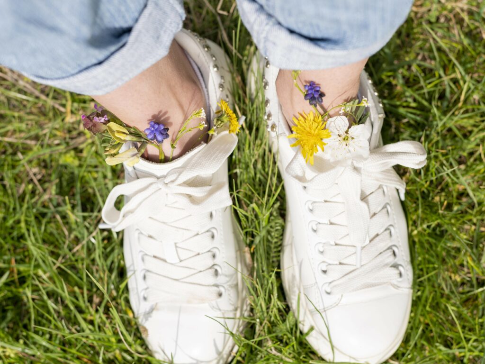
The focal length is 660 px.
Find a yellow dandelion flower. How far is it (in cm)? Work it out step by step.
Position in the image: (309, 134)
Opposite edges: (309, 112), (311, 164)
Size in pixels = sqrt((311 - 309)**2 + (164 - 112)**2) = 52 px
Physical size ~ 3.9 cm
Distance from the camera = focal length * physical size / size in pixels = 660 * 3.9 / 52 = 49.5 cm
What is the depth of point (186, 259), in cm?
53.8
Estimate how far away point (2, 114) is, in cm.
67.0
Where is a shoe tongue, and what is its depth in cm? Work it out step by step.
Position in the image: (166, 166)
Opposite edges: (126, 167), (205, 145)
Size in pixels = sqrt((205 - 126)**2 + (167 - 145)**2) = 82 px
Physical size ~ 6.3 cm
Distance from the camera = focal length * physical size / size in pixels = 660 * 6.3 / 82 = 50.7 cm
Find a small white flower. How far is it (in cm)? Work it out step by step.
Position in the image: (346, 141)
Opposite edges: (336, 116), (354, 159)
Size in pixels = sqrt((354 - 336)**2 + (159 - 116)**2) = 47 px
Physical size ~ 3.5 cm
Distance from the camera = focal length * physical size / size in pixels = 660 * 3.5 / 47 = 49.1 cm
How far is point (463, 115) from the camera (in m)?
0.593
